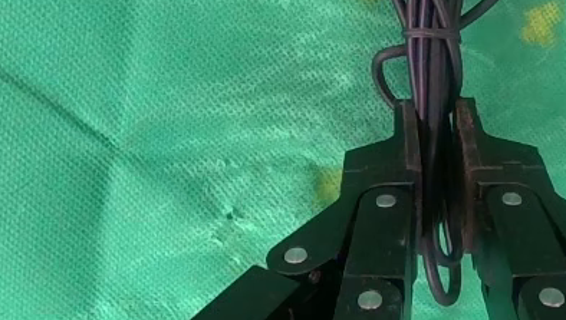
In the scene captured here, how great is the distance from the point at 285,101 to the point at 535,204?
72 mm

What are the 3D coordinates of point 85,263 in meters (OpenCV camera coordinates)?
(-0.047, 0.025, 0.166)

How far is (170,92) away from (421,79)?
0.060 m

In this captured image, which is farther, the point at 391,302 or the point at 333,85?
the point at 333,85

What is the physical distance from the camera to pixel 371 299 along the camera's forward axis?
0.089 m

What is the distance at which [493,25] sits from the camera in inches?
6.31

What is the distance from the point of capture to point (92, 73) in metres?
0.153

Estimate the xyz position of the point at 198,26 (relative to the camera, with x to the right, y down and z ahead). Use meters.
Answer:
(-0.019, -0.032, 0.152)

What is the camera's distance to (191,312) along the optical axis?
17.3 cm

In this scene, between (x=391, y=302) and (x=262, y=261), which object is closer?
(x=391, y=302)

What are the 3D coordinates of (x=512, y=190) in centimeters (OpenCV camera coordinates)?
(4.2, 0.6, 11.2)

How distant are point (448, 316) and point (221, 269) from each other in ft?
0.222

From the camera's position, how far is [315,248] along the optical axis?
0.105 m

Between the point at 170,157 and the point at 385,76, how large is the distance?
0.188 ft

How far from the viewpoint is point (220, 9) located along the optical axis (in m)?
0.152

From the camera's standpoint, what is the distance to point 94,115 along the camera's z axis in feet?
0.512

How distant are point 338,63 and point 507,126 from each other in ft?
0.172

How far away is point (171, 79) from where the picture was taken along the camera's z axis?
0.155 metres

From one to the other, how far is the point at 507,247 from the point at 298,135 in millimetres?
76

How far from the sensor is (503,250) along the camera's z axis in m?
0.096

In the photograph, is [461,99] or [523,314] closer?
[523,314]
